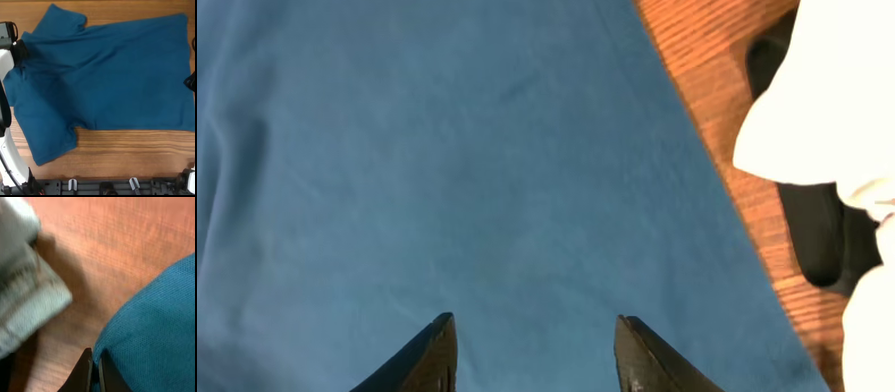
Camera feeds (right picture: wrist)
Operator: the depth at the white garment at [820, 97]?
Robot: 154mm.
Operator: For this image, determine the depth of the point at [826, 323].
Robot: 187mm.
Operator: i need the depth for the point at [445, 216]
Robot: 256mm.
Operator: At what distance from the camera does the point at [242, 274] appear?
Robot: 351mm.
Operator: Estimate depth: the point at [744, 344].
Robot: 202mm.
